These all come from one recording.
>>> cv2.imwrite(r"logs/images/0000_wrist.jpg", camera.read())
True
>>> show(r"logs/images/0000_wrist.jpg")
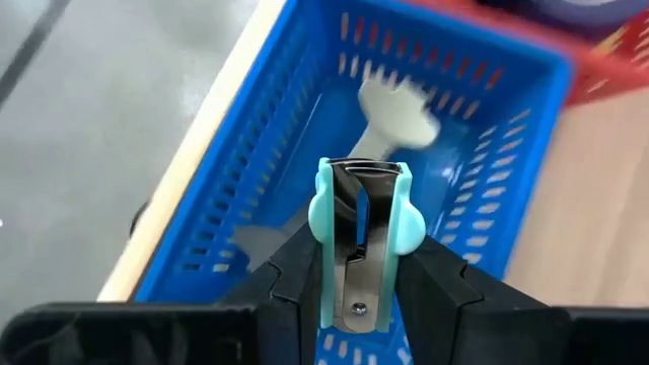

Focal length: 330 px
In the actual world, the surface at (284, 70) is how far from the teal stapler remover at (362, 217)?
Around 8.7 cm
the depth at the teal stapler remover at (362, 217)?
Around 9.1 cm
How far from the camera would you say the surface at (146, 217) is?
Around 17.9 cm
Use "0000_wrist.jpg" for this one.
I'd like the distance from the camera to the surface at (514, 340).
Around 4.4 cm
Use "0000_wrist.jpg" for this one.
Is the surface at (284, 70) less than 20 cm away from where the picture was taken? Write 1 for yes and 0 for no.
1
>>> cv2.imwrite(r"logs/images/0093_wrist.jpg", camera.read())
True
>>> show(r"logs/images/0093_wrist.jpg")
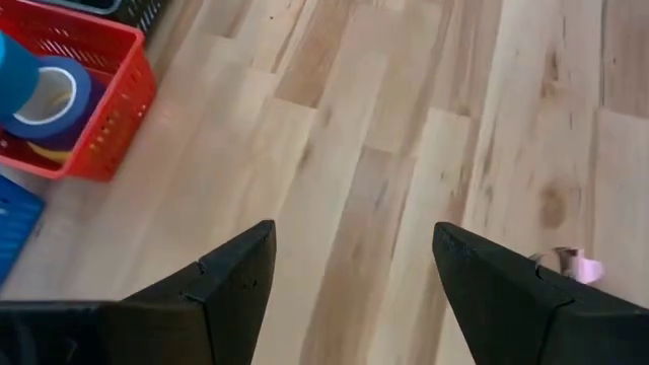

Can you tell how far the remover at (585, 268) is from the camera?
Around 21.4 cm
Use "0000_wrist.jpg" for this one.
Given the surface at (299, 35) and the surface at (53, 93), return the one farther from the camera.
The surface at (53, 93)
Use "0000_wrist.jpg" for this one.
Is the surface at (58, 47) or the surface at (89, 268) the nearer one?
The surface at (89, 268)
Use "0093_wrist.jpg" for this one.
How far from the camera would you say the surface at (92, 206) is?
Around 24.7 cm
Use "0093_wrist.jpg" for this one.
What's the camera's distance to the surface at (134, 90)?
Around 23.8 cm
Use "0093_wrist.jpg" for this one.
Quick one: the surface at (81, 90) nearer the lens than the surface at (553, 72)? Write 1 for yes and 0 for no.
1
